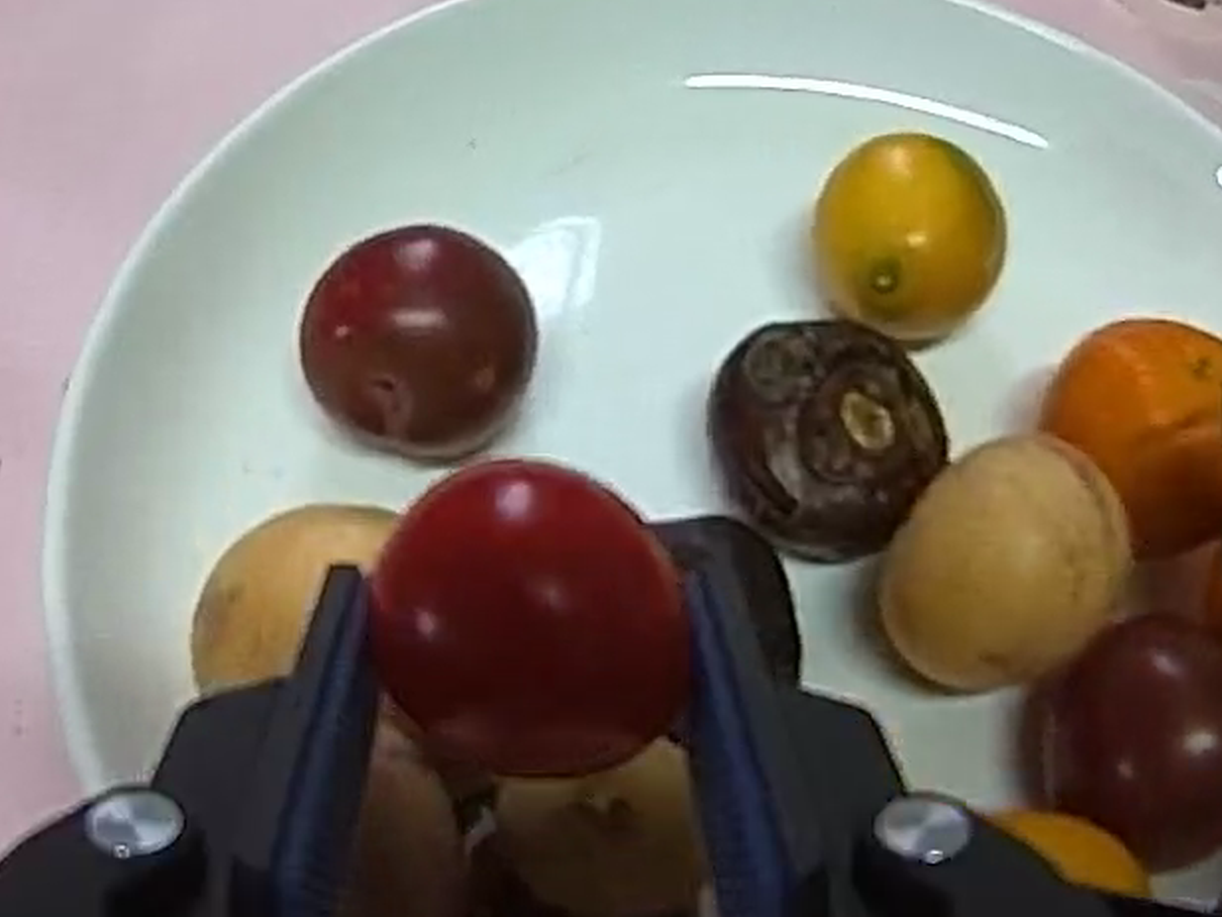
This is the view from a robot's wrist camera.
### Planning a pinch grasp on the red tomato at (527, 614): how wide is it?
2.7 cm

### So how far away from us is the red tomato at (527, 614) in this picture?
10.0 cm

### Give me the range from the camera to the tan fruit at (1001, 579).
16.6 cm

